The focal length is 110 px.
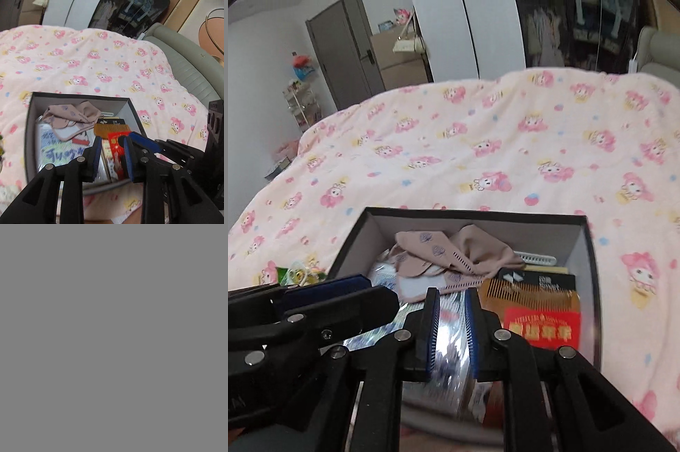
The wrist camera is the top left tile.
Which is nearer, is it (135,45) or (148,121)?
(148,121)

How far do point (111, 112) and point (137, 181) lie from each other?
1.063ft

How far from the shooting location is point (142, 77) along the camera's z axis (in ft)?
2.049

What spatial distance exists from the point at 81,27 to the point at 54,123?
5.832 feet

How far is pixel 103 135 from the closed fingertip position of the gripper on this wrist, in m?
0.167

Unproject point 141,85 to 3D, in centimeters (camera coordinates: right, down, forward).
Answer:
(16.8, -15.5, 58.4)

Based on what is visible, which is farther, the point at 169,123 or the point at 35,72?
the point at 169,123

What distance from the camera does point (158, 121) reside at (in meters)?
0.451

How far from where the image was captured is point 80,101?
0.287 m

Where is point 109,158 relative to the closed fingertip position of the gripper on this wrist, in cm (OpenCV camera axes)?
(-0.6, 8.9, 13.3)

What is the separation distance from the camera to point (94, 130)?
0.292 meters

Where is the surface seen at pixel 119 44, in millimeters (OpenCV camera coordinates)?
(56, -510, 688)

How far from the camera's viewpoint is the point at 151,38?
100.2 centimetres

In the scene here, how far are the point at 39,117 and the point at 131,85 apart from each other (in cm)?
48.3

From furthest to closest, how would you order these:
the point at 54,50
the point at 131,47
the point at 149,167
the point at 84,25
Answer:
the point at 84,25 > the point at 131,47 > the point at 54,50 > the point at 149,167

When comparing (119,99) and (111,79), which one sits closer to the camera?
(119,99)

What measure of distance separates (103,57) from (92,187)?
682mm

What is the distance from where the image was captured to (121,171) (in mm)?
252

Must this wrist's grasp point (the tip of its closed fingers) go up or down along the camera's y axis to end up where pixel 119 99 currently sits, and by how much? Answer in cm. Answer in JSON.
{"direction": "up", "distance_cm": 7.5}

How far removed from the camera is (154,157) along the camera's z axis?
0.101m

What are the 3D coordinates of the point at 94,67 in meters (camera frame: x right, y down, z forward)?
(-0.099, -0.255, 0.558)

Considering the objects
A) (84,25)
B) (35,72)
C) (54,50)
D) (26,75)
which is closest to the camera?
(26,75)

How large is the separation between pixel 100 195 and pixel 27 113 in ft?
0.887

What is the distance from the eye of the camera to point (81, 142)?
26.2 centimetres

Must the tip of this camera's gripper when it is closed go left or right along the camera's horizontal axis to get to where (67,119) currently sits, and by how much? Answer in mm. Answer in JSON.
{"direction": "left", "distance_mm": 122}

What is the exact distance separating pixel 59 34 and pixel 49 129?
2.252 ft

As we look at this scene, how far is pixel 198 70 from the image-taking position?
632 mm
